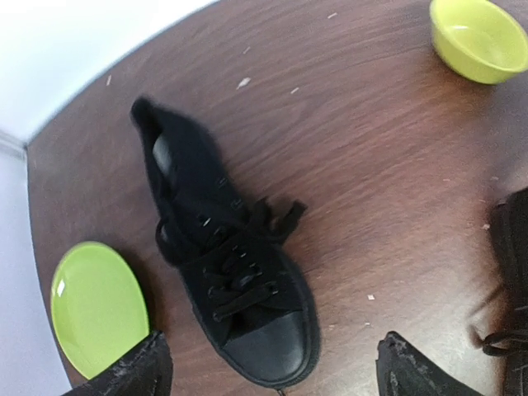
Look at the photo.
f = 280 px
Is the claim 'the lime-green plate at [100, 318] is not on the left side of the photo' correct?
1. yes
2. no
2.
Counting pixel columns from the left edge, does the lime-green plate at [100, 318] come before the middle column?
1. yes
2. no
1.
